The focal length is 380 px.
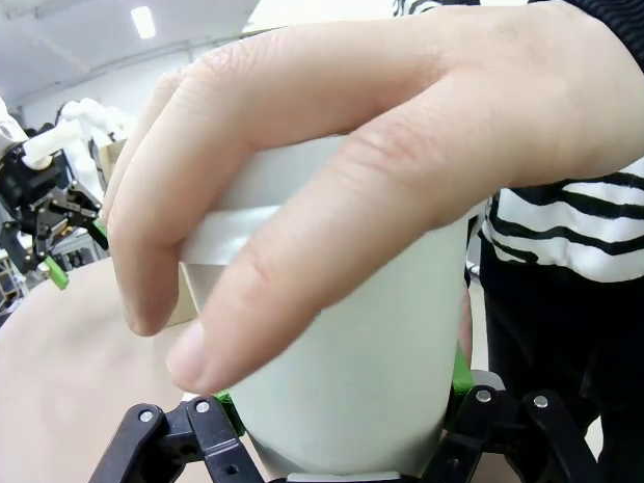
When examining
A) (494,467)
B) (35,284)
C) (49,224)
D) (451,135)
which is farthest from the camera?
(35,284)

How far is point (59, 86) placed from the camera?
4.848 m

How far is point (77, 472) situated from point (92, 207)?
340 millimetres

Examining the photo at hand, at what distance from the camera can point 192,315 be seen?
429 millimetres

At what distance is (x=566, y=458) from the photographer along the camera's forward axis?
63 millimetres

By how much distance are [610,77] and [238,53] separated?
0.090 metres

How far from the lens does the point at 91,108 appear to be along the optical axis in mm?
1783

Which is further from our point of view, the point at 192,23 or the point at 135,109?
the point at 135,109

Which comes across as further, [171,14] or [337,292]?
[171,14]

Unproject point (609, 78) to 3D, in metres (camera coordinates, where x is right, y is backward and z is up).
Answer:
(0.072, -0.069, 0.041)

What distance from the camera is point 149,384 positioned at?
31.8 cm

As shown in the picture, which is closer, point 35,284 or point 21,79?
point 35,284

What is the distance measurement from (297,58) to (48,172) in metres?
0.424

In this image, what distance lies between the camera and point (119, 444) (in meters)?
0.077

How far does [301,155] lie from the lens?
7.5 cm

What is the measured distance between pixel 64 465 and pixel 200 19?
532.7 cm

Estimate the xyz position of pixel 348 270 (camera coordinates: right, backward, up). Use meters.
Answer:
(0.004, -0.062, -0.005)

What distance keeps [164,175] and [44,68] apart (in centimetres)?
554.3

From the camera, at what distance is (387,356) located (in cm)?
7.8

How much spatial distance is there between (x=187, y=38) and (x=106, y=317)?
5.927 m

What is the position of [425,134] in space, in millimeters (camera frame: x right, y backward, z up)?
(18, -61, 18)

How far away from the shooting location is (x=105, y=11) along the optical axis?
2.809 metres

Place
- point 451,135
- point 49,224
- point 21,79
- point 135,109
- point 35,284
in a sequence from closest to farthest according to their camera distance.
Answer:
point 451,135
point 49,224
point 35,284
point 21,79
point 135,109
